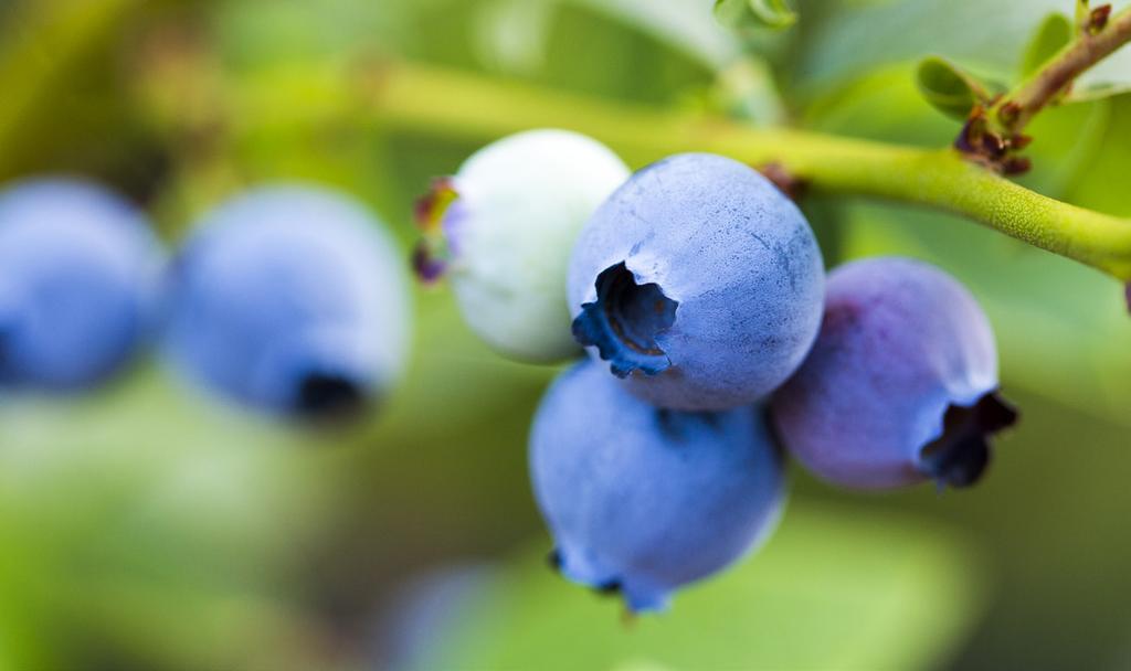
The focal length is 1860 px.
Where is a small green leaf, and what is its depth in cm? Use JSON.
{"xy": [949, 87], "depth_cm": 11.2}
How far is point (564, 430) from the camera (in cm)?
11.2
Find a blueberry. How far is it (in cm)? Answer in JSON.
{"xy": [698, 285], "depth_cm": 10.0}
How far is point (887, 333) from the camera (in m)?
0.109
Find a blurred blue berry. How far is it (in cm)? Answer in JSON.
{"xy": [648, 486], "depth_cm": 11.1}
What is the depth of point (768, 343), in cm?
10.1
